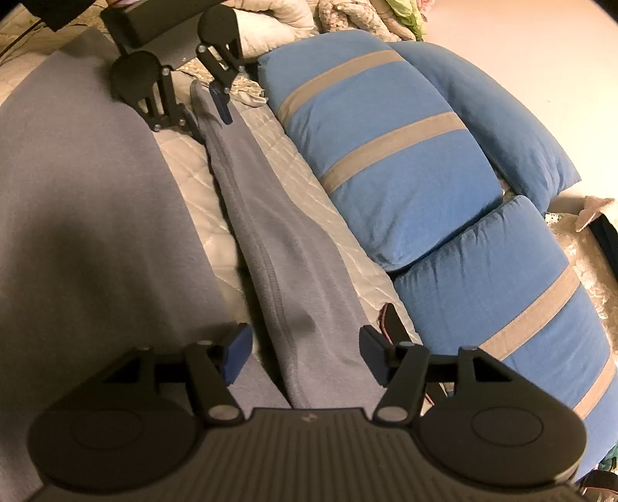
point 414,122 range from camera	18.6 inches
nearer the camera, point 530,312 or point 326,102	point 530,312
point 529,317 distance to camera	13.7 inches
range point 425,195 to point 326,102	10.7 inches
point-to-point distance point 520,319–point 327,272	13.0 inches
